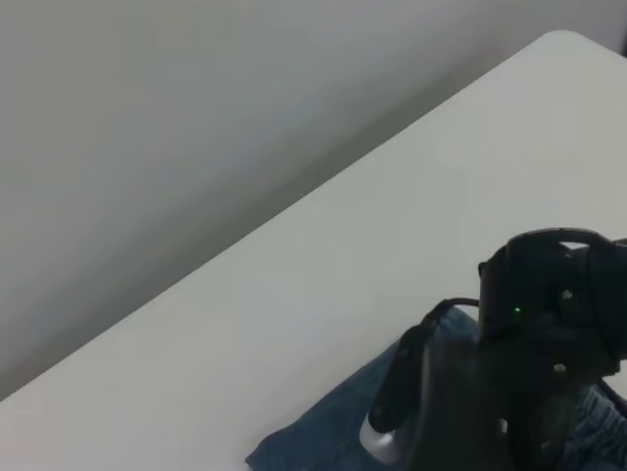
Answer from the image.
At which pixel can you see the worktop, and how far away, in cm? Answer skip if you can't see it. (x=428, y=221), 80.4 centimeters
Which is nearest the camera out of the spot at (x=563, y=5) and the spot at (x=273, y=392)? spot at (x=273, y=392)
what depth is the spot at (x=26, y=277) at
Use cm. 73.1
